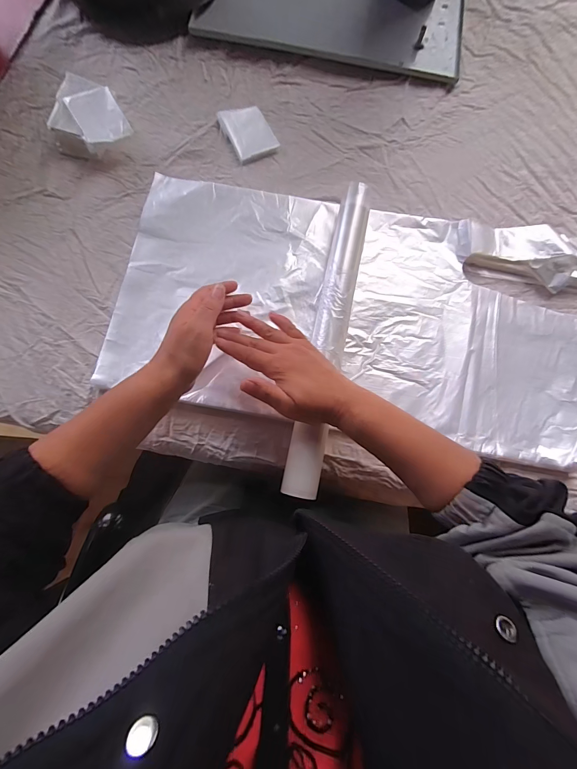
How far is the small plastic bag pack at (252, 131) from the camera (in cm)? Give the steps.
Edge pixels: (233, 109), (261, 158)
True span ~ 8.4 cm
Span in pixels = sqrt((261 - 233)**2 + (158 - 109)**2) = 56 px
Focal length ~ 330 px
Distance = focal length * true span / span in pixels = 330 * 8.4 / 56 = 49.5 cm
